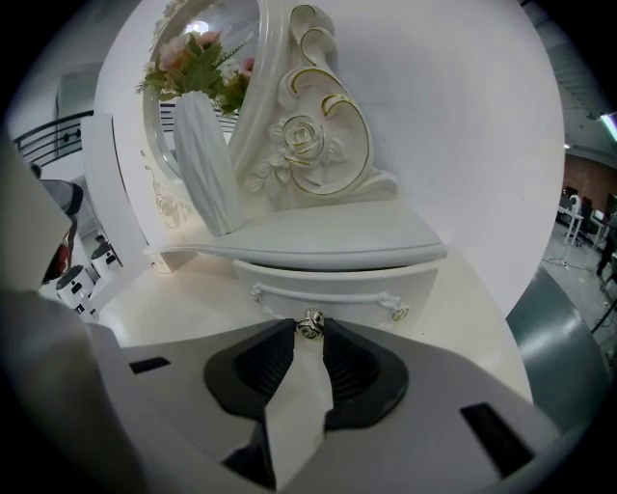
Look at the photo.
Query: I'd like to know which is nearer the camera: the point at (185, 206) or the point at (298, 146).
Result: point at (298, 146)
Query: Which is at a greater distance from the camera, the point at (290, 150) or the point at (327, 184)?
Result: point at (327, 184)
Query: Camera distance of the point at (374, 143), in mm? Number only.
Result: 167
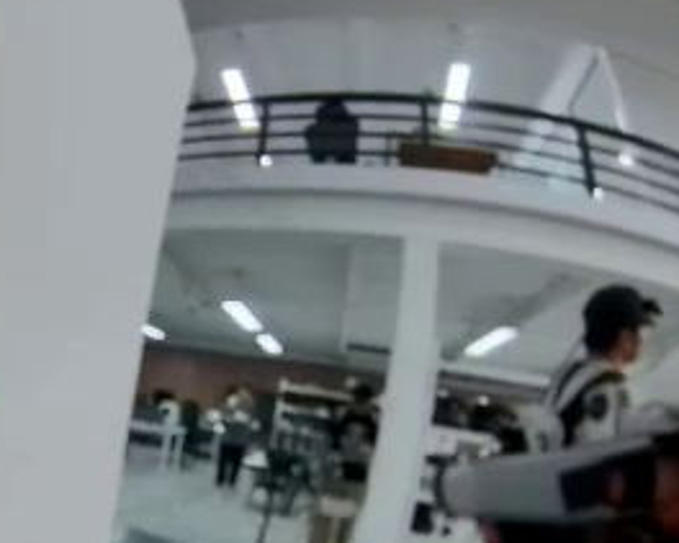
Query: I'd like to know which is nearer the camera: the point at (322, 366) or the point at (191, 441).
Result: point at (191, 441)
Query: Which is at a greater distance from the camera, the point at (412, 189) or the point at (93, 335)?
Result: point at (412, 189)
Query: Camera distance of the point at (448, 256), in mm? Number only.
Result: 3130
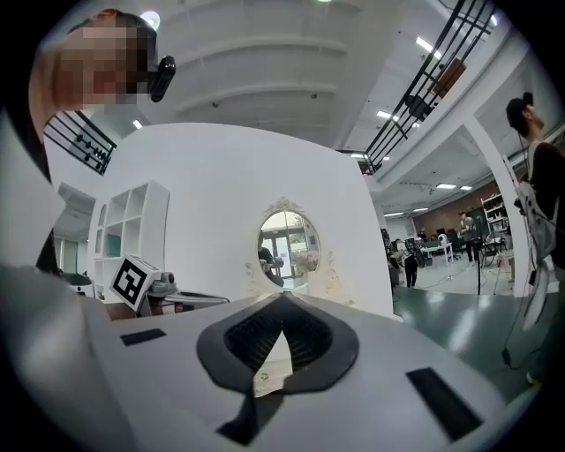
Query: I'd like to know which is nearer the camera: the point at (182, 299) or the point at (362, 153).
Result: point at (182, 299)
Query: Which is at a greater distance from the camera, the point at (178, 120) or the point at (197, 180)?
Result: point at (178, 120)
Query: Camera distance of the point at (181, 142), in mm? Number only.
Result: 1189
